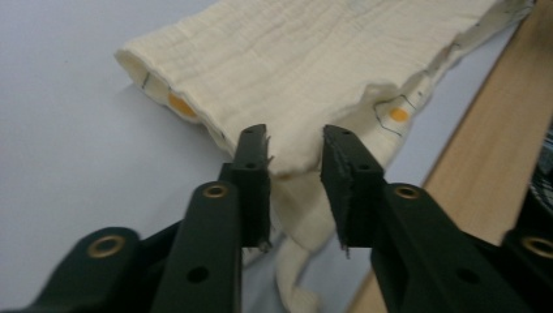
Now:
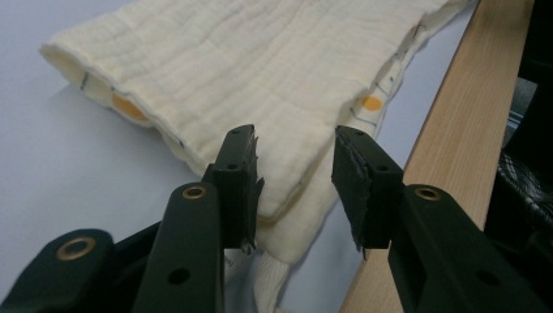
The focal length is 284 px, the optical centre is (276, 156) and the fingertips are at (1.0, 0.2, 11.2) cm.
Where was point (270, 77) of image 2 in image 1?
[304, 85]
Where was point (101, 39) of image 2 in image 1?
[163, 46]
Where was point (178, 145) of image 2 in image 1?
[220, 137]
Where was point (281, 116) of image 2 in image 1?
[310, 117]
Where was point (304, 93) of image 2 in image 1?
[333, 98]
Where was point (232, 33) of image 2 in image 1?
[274, 44]
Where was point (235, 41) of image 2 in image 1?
[275, 51]
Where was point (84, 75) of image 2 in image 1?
[146, 76]
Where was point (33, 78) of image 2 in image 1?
[105, 77]
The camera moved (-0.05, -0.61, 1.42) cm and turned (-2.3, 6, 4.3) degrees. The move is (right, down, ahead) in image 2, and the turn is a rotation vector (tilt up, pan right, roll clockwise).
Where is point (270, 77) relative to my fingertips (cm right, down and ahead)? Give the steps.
Match in image 1: (304, 85)
Lens distortion: small
Corrected for the turn = (304, 85) rotated by (2.3, -6, -4.3) degrees = (268, 72)
Shift in y = 72 − 77 = -5 px, too small to triangulate
Depth by eye ≈ 15.1 cm
Right of the camera = (x − centre x) × depth / focal length = (270 − 276) × 15.1 / 284 = -0.3 cm
Down from the camera = (y − centre y) × depth / focal length = (77 − 156) × 15.1 / 284 = -4.2 cm
Offset = (right, down, depth) − fingertips = (-0.3, -4.2, 15.1) − (1.0, 0.2, 11.2) = (-1.3, -4.4, 3.9) cm
Would the fingertips close on that exact spot? no
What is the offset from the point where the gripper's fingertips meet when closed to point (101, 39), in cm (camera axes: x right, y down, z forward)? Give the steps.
Match in image 1: (163, 46)
Lens distortion: small
Corrected for the turn = (163, 46) rotated by (2.3, -6, -4.3) degrees = (116, 37)
Shift in x = 116 − 101 = 15 px
Pixels from centre = 116 − 276 = -160 px
Depth = (focal length × move right − pixels from centre × move ahead) / shift = (284 × (-0.05) − (-160) × 1.42) / 15 = (-14.2 − (-227.2)) / 15 = 213 / 15 = 14.2 cm
Right of the camera ≈ -8.9 cm
Down from the camera ≈ -5.9 cm
Offset = (right, down, depth) − fingertips = (-8.9, -5.9, 14.2) − (1.0, 0.2, 11.2) = (-9.9, -6.1, 3.0) cm
Would the fingertips close on that exact spot? no
